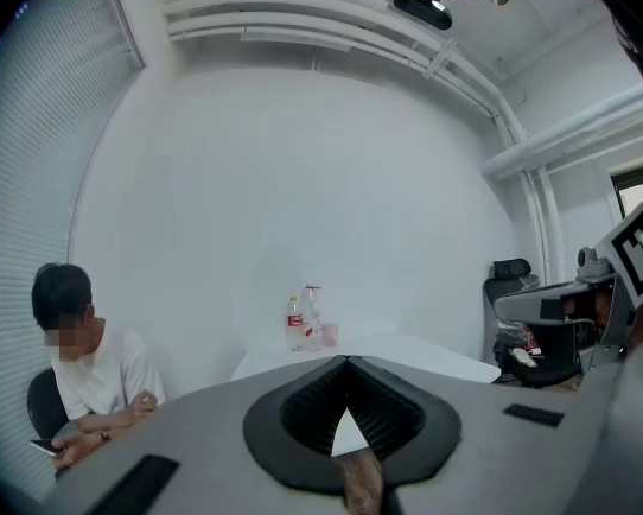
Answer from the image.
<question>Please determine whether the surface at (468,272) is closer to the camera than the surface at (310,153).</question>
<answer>Nope</answer>
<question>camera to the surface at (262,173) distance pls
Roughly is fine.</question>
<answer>86 centimeters</answer>
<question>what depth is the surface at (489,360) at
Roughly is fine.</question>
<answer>99 centimeters</answer>
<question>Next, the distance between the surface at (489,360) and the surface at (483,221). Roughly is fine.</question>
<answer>124 centimeters</answer>
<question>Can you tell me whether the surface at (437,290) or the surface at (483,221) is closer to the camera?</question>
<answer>The surface at (437,290)</answer>
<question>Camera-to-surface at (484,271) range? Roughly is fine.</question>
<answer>113 centimeters</answer>
